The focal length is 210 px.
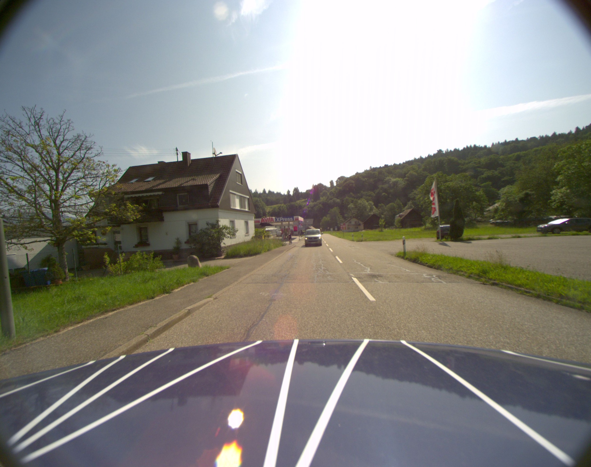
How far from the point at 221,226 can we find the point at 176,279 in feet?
36.5

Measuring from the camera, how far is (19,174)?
949 cm

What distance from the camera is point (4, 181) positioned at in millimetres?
8108

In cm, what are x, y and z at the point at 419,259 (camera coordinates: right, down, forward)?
(605, 116, 1024)

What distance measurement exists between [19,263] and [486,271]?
102 feet

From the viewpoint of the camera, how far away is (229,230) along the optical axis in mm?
20039

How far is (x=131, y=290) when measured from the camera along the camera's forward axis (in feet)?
21.6

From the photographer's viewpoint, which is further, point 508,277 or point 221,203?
point 221,203

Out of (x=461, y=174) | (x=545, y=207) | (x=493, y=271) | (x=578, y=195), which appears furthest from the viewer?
(x=461, y=174)

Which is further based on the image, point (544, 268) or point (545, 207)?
point (545, 207)

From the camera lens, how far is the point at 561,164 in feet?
105

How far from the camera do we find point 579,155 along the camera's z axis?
31.2 metres

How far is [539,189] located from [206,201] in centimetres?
5828

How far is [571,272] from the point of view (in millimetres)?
6383

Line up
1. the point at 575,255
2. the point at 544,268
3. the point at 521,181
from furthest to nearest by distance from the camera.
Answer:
the point at 521,181 > the point at 575,255 > the point at 544,268

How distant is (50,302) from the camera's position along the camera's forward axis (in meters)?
6.26

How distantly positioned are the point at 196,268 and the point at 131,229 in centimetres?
1474

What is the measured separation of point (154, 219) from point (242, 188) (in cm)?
897

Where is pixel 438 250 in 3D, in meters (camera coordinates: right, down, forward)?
(9.64, 0.96, 14.15)

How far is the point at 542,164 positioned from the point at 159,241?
203 feet

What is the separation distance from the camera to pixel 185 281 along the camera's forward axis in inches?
276

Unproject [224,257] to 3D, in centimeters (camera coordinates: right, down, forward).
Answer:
(-636, 189, 1819)

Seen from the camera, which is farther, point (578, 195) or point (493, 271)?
point (578, 195)
